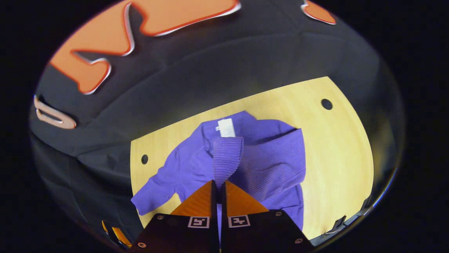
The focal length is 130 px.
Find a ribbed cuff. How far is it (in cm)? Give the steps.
Pixel: (227, 159)
Edge pixels: (213, 162), (240, 162)
Size in pixels = 240 - 213 = 27 px
Actual size ~ 3.0 cm
Depth = focal length * actual size / size in pixels = 130 * 3.0 / 27 = 14.4 cm
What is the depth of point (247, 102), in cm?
47.1
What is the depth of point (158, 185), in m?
0.449
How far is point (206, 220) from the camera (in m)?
0.062
